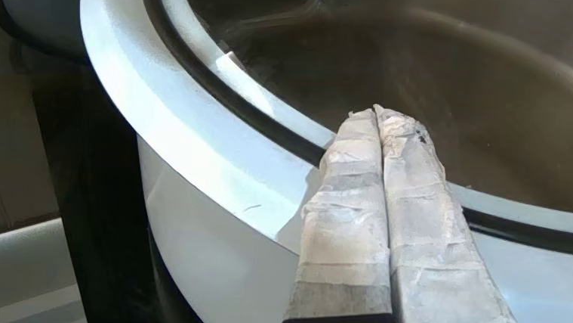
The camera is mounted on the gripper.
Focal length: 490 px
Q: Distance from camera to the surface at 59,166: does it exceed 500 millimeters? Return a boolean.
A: false
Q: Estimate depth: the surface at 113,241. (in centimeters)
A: 24.2
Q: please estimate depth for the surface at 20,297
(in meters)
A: 0.217
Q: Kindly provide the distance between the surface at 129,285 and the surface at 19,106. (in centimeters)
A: 14.5
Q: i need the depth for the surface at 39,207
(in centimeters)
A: 25.1
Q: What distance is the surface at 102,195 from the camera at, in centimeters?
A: 26.1
